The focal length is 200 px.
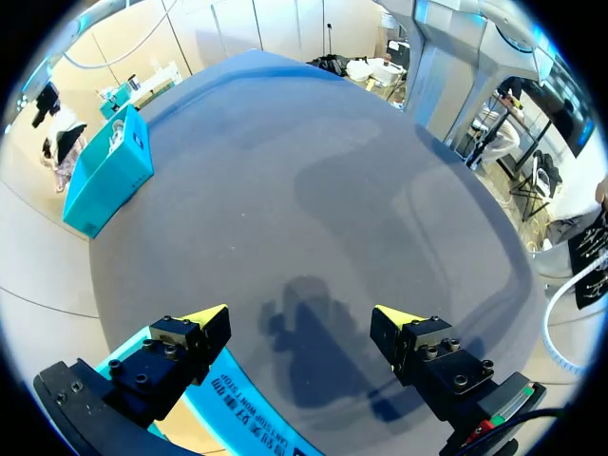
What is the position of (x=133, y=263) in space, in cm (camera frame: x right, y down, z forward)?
(-36.5, 6.7, 31.8)

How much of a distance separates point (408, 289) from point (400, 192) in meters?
0.176

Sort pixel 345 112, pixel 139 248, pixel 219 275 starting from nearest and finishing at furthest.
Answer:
pixel 219 275
pixel 139 248
pixel 345 112

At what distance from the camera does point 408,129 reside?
1.317ft

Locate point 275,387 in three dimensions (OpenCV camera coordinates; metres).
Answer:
(-0.039, 0.229, 0.232)

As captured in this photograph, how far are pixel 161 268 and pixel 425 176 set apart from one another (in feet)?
1.826

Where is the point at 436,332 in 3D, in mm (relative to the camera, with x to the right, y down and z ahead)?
(56, 41, 62)

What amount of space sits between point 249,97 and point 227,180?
0.327 meters

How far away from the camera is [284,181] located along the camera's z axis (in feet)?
1.176

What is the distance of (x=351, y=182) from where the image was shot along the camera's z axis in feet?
1.146

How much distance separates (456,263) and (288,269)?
0.299 metres

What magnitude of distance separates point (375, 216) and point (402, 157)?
0.166 m

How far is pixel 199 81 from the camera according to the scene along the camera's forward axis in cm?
60.8

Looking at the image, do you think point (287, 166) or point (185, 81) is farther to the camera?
point (185, 81)

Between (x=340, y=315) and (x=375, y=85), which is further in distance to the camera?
(x=375, y=85)

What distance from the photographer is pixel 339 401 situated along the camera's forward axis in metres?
0.217

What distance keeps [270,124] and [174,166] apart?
0.258 m

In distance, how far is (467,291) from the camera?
0.851 feet

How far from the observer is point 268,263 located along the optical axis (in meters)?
0.305

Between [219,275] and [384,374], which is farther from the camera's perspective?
[219,275]

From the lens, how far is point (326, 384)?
23.1 cm

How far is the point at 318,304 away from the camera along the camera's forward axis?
0.277 m

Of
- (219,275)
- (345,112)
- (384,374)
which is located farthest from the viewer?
(345,112)
